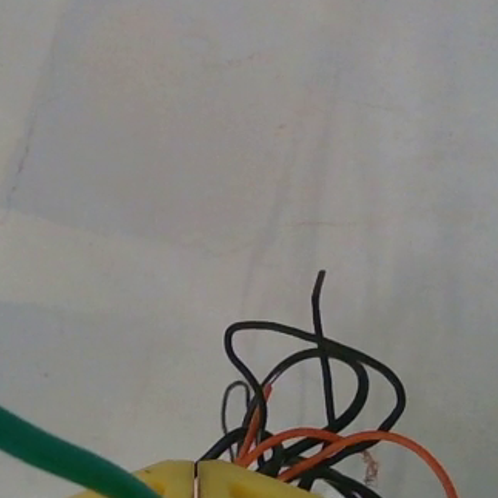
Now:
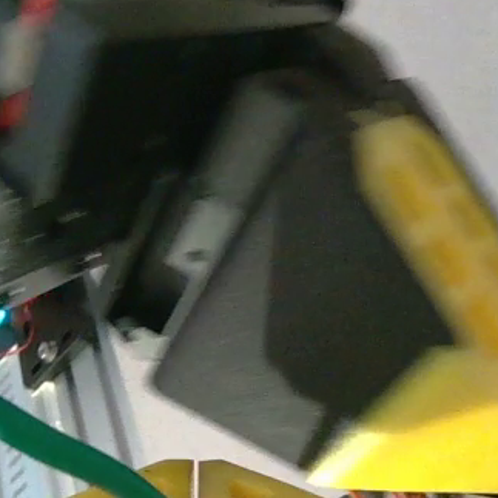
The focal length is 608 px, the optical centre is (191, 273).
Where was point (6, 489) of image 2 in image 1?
out of view
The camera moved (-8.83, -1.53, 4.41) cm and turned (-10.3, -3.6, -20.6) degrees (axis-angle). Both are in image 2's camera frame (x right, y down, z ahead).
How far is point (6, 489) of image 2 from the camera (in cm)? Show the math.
In image 1: out of view, so can't triangulate
Depth ≈ 39.6 cm
